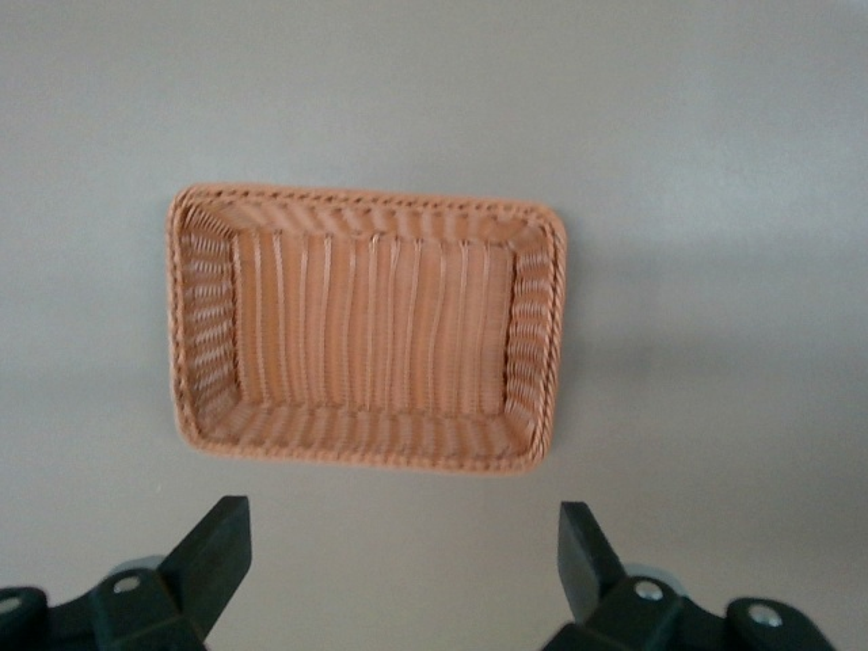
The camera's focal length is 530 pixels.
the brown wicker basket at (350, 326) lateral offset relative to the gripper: 7.7 centimeters left
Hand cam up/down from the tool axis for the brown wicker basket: up
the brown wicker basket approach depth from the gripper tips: 36.0 centimeters
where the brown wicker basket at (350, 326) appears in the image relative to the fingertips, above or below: above
